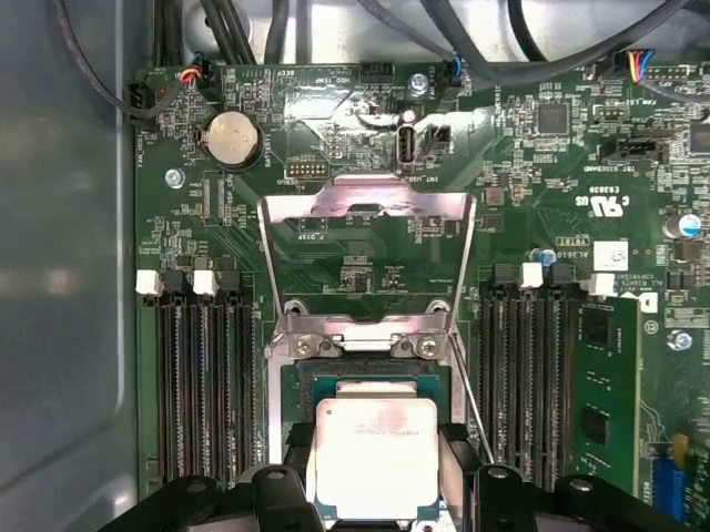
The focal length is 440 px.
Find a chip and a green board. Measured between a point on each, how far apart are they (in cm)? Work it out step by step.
Chip: at (553, 122), depth ≈ 16.8 cm
Green board: at (528, 150), depth ≈ 16.9 cm
Difference in the image plane ≈ 1.4 cm
Depth difference = 16.9 - 16.8 = 0.1 cm
Distance = √(difference in the image plane² + depth difference²) = √(1.4² + 0.1²) = 1.4 cm
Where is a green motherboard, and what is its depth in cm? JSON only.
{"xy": [582, 166], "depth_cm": 16.8}
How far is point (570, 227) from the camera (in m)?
0.17
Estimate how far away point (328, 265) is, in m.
0.17
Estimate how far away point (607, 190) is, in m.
0.17
